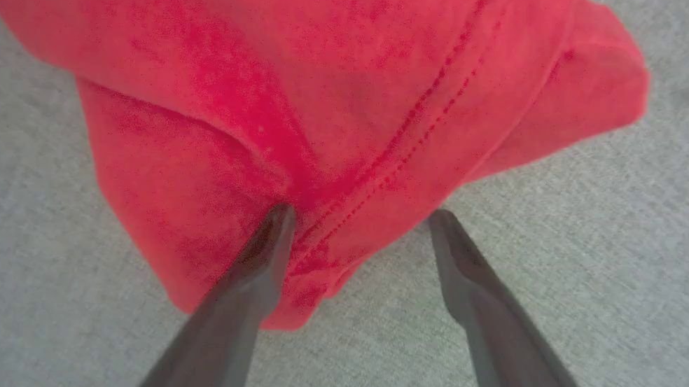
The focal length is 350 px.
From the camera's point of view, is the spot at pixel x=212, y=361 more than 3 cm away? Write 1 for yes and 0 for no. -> 1
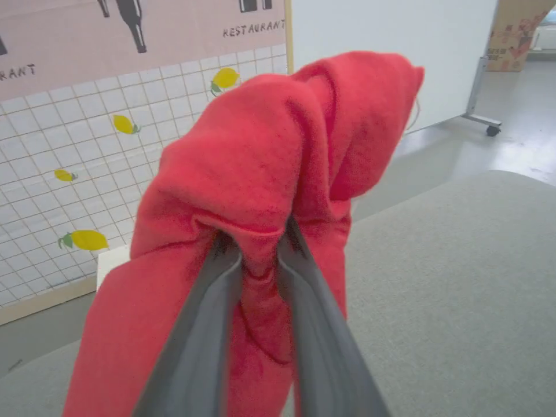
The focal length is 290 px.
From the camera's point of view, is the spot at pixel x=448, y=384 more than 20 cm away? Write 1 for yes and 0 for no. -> 1
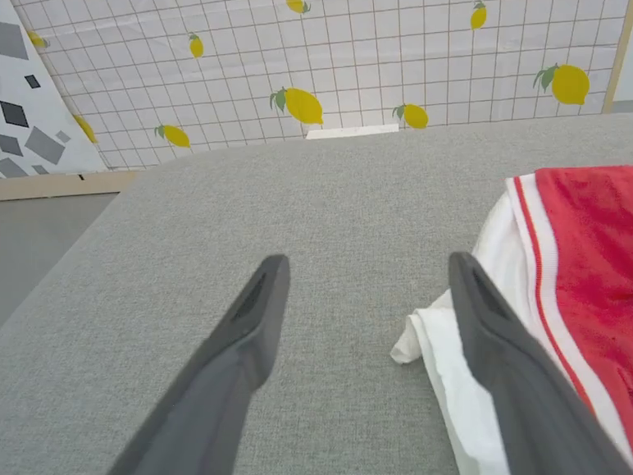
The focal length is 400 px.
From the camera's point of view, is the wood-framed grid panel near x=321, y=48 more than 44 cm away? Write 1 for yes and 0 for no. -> 1
